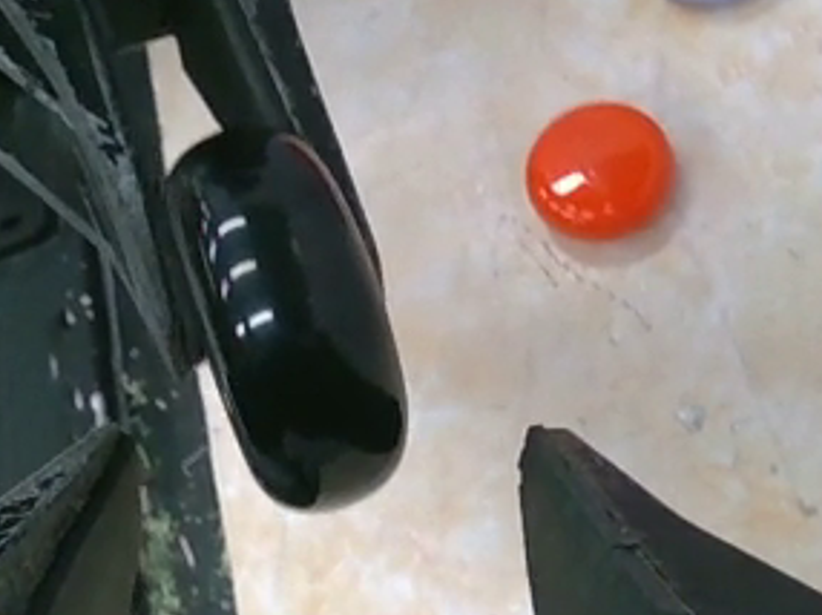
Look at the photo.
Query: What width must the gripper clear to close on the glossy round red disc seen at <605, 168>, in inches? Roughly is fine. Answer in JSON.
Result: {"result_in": 2}
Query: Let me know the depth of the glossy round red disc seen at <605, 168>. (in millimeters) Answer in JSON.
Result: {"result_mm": 368}
